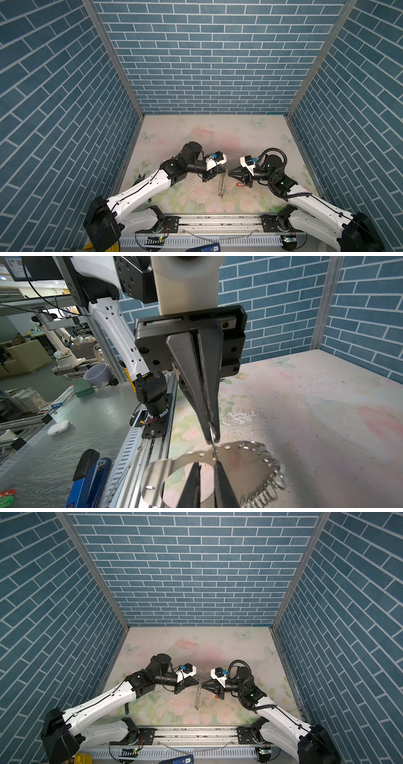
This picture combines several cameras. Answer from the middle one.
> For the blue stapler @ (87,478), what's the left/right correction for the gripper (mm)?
left by 244 millimetres
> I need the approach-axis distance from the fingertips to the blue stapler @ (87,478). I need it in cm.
~11.9 centimetres
